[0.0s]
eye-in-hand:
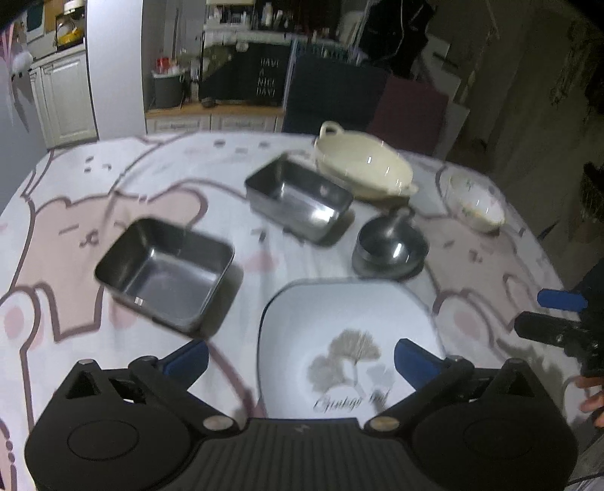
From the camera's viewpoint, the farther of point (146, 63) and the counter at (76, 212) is point (146, 63).
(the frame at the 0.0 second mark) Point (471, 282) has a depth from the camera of 39.0 centimetres.
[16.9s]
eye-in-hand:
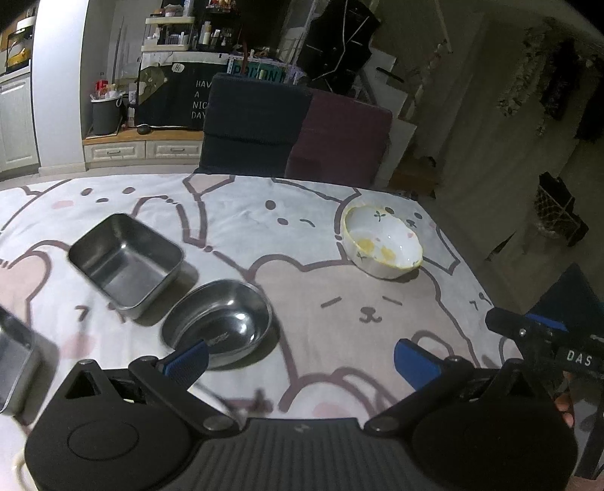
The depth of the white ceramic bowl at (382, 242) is 48.4 centimetres.
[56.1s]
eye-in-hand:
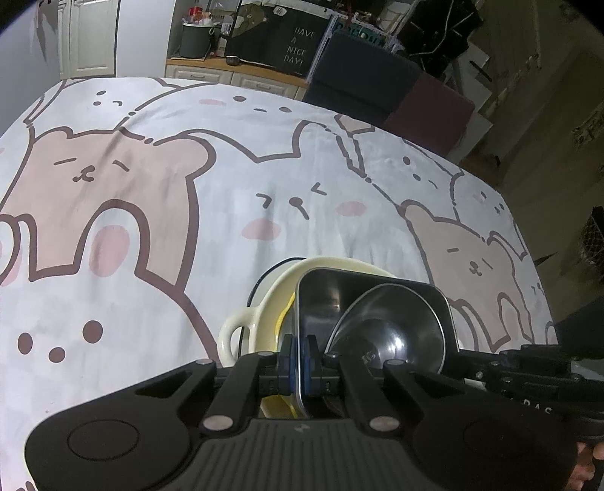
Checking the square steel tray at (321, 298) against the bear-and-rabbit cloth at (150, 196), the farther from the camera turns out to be the bear-and-rabbit cloth.
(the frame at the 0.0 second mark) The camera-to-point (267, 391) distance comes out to 24.7 centimetres.
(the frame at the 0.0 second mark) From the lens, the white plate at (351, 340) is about 29.4 centimetres away.
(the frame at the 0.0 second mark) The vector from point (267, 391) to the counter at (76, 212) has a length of 39.1 centimetres.
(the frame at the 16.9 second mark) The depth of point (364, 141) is 185.7 centimetres.
